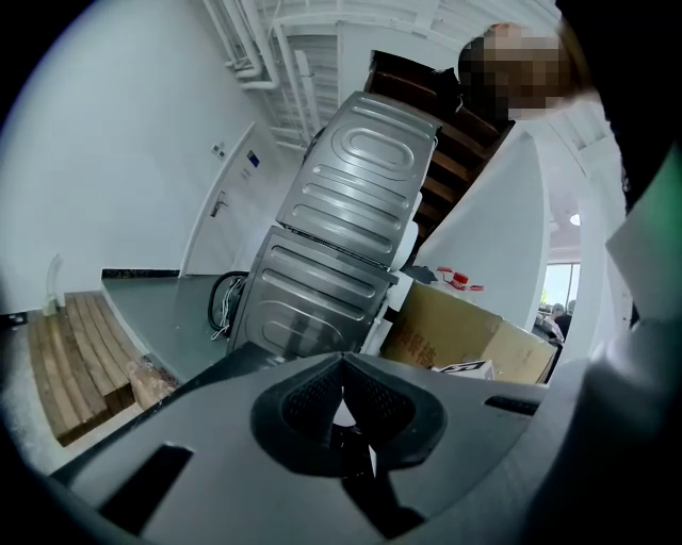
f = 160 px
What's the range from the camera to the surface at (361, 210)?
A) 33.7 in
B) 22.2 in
B) 22.2 in
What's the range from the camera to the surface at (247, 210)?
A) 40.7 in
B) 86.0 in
B) 86.0 in
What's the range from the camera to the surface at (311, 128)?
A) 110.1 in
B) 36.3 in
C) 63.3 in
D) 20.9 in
C) 63.3 in
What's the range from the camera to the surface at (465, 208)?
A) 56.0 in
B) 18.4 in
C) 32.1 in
A) 56.0 in
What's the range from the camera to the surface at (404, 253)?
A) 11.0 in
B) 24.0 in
B) 24.0 in
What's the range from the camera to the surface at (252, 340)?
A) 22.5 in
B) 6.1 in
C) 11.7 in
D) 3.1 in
A) 22.5 in
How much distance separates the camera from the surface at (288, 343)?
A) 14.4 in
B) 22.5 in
B) 22.5 in
